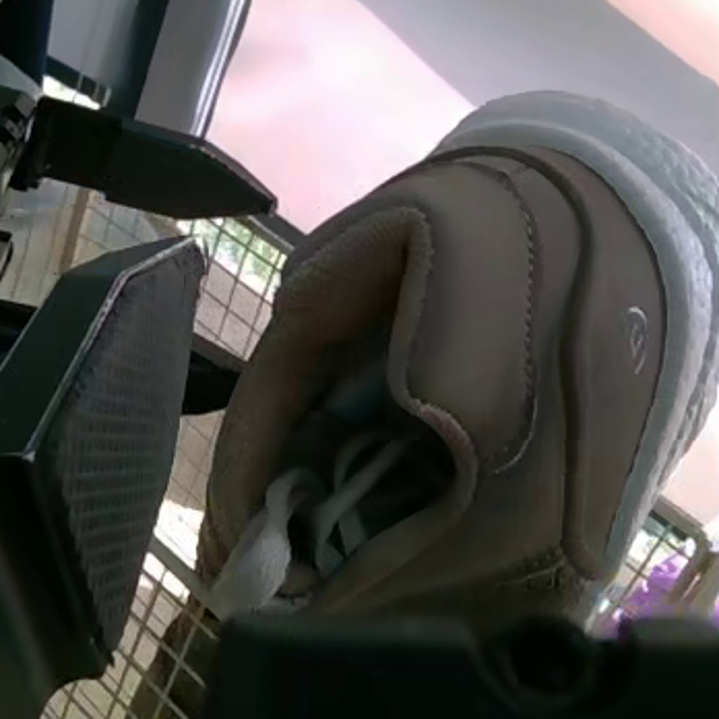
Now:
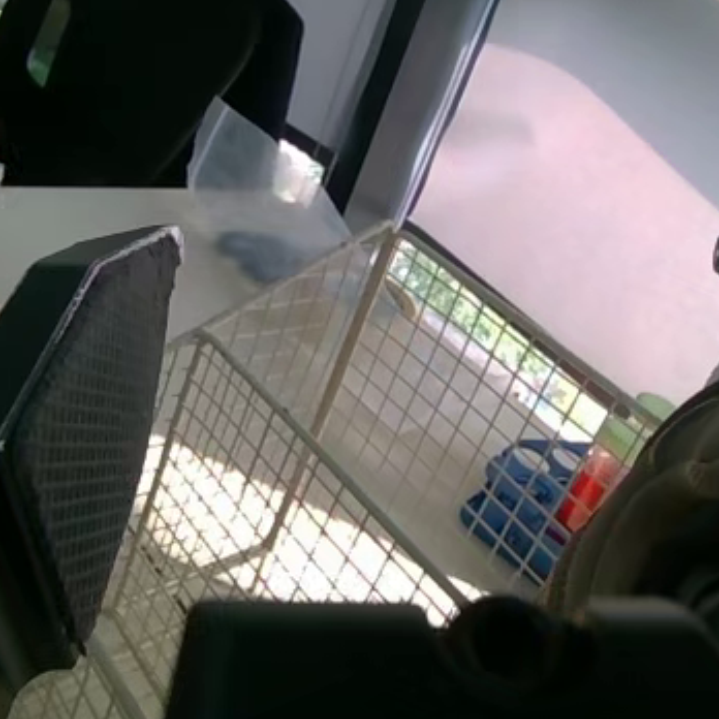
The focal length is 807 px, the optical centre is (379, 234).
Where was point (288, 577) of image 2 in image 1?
hidden
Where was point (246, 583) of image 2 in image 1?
out of view
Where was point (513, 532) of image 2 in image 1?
hidden
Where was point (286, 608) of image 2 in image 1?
on the gripper
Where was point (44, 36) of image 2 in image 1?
out of view
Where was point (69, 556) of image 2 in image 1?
on the gripper
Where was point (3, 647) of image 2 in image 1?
on the gripper
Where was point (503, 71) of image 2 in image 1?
out of view
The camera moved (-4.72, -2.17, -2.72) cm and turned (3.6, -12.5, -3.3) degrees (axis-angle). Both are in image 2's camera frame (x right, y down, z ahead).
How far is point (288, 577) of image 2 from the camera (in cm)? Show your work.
Match in image 1: hidden, so can't triangulate
Estimated depth: about 43.6 cm
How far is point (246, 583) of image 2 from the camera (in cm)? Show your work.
Match in image 1: out of view, so can't triangulate
Estimated depth: about 42.9 cm
